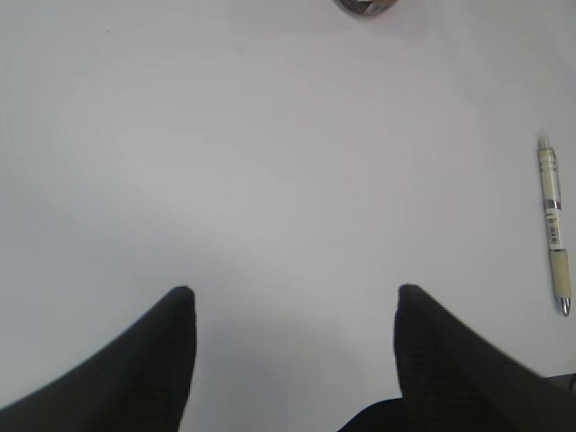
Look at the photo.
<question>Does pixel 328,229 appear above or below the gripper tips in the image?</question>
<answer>In the image, pixel 328,229 is above the gripper tips.</answer>
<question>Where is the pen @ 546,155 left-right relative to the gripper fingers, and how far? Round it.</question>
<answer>My estimate is 20 centimeters right.</answer>
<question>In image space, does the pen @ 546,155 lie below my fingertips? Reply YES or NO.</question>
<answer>NO.</answer>
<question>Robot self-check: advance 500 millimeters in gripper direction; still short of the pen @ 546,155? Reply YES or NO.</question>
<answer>NO</answer>
